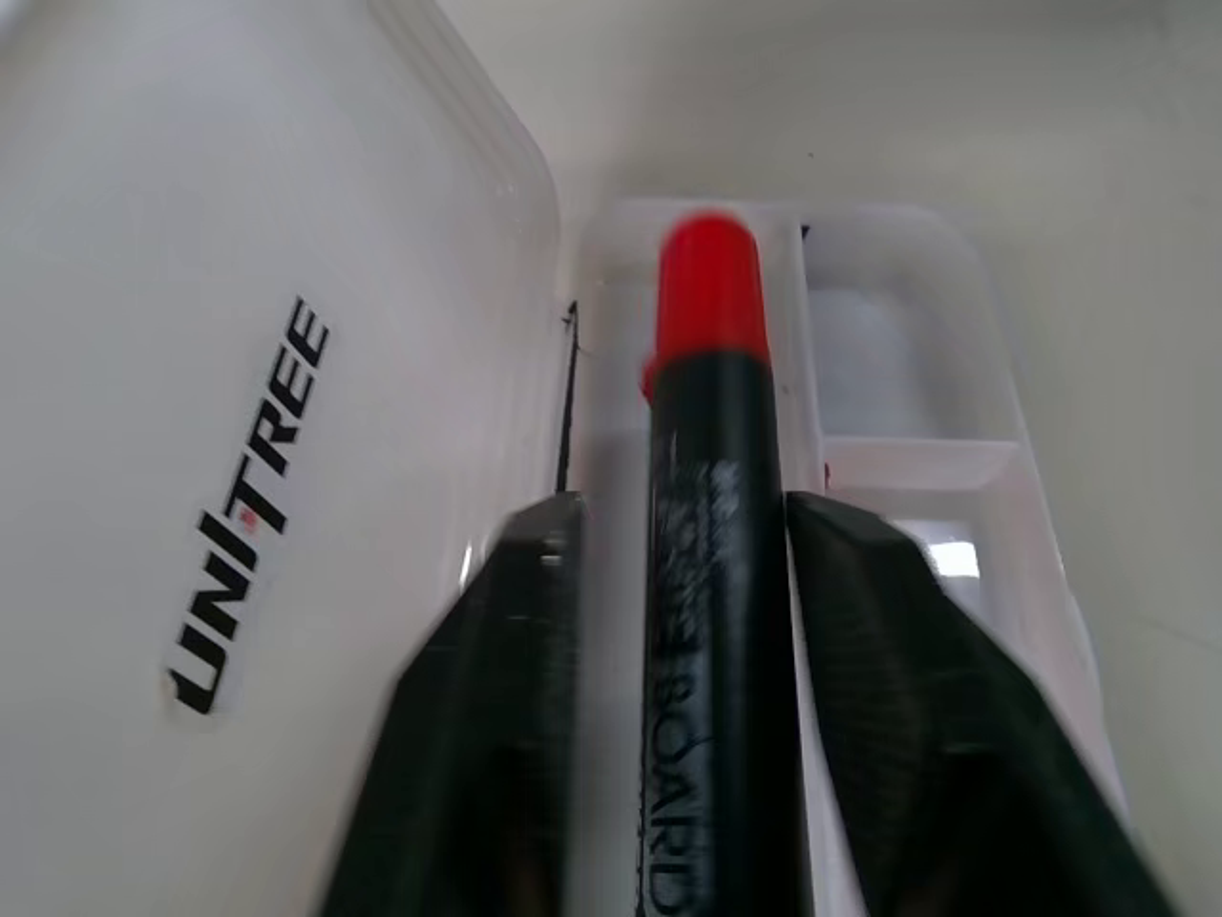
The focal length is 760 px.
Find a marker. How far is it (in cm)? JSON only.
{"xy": [718, 744], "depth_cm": 8.3}
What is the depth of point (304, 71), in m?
0.111
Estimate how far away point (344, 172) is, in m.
0.114
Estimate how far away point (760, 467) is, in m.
0.101
